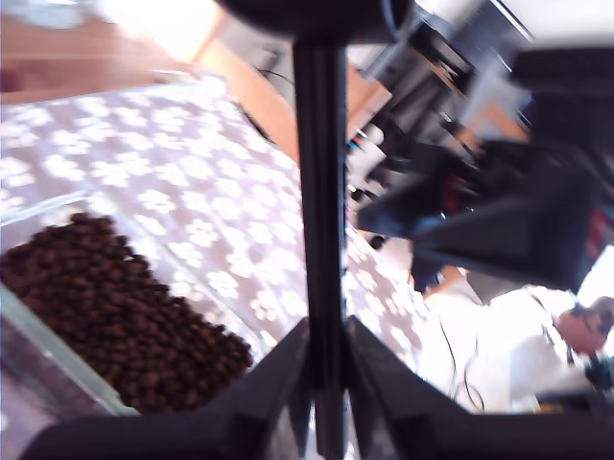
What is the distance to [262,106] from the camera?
0.784 meters

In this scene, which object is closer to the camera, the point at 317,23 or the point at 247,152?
the point at 317,23

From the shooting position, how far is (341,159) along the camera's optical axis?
3.40 inches

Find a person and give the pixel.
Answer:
(576, 327)

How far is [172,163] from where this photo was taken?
49.0cm

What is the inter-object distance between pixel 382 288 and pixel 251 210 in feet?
0.746

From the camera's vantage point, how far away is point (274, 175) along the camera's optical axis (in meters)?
0.628

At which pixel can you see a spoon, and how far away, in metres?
(318,191), 0.089 metres

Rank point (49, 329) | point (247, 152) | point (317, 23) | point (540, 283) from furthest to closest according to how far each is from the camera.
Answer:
point (247, 152), point (49, 329), point (540, 283), point (317, 23)

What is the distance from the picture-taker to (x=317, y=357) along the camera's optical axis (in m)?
0.107

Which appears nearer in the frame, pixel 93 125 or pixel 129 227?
pixel 129 227

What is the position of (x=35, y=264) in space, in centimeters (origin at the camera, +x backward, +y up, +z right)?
(-26.8, -1.8, -17.1)

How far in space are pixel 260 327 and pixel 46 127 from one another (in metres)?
0.272

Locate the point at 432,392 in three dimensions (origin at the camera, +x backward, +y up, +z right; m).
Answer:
(-0.085, -0.031, 0.023)

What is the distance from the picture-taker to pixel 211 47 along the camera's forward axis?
2.583 ft

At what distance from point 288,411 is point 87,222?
0.270 meters

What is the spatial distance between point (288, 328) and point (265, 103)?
1.542 feet

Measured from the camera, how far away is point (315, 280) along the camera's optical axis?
0.328 ft

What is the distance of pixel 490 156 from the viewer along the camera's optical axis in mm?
243
